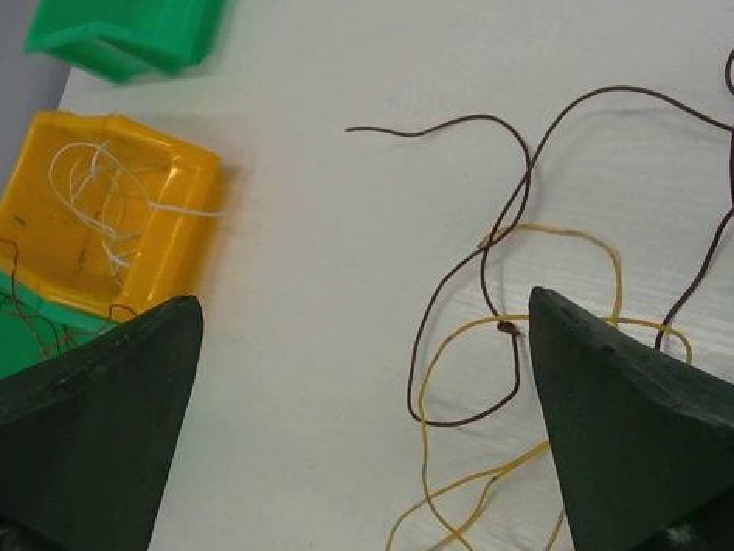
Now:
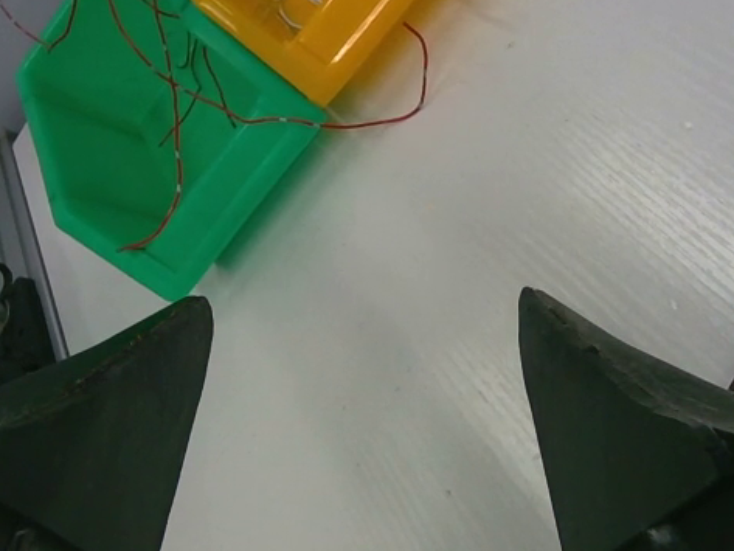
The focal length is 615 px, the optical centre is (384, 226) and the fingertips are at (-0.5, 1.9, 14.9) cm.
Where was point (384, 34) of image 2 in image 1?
[176, 270]
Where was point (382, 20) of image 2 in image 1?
[171, 262]
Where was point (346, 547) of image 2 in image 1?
out of view
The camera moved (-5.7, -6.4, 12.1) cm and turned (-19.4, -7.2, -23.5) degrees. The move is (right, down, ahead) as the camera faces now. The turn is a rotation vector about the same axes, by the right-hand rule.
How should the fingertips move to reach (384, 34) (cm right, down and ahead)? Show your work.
Match in image 1: (176, 270)
Lens distortion: small
With the camera's turn undone = (176, 270) rotated by (19.4, 7.2, 23.5) degrees = (292, -9)
Disparity in x = 292 - 384 = -92 px
Pixels from centre = 292 - 384 = -92 px
Depth = (focal length * move right - pixels from centre * move ahead) / disparity = (615 * (-5.7) - (-92) * 12.1) / (-92) = (-3505.5 - (-1113.2)) / (-92) = -2392.3 / (-92) = 26.0 cm
Right of the camera = (x - centre x) * depth / focal length = (384 - 384) * 26.0 / 615 = 0.0 cm
Down from the camera = (y - centre y) * depth / focal length = (34 - 226) * 26.0 / 615 = -8.1 cm
From the fingertips = (right, down, depth) - fingertips = (0.0, -8.1, 26.0) - (-0.5, 1.9, 14.9) = (0.5, -10.0, 11.1) cm
Would the fingertips close on that exact spot? no
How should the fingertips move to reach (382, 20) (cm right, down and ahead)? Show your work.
Match in image 1: (171, 262)
Lens distortion: small
With the camera's turn undone = (171, 262) rotated by (19.4, 7.2, 23.5) degrees = (290, -19)
Disparity in x = 290 - 382 = -92 px
Pixels from centre = 290 - 384 = -94 px
Depth = (focal length * move right - pixels from centre * move ahead) / disparity = (615 * (-5.7) - (-94) * 12.1) / (-92) = (-3505.5 - (-1137.4)) / (-92) = -2368.1 / (-92) = 25.7 cm
Right of the camera = (x - centre x) * depth / focal length = (382 - 384) * 25.7 / 615 = -0.1 cm
Down from the camera = (y - centre y) * depth / focal length = (20 - 226) * 25.7 / 615 = -8.6 cm
From the fingertips = (right, down, depth) - fingertips = (-0.1, -8.6, 25.7) - (-0.5, 1.9, 14.9) = (0.4, -10.5, 10.8) cm
Would the fingertips close on that exact spot? no
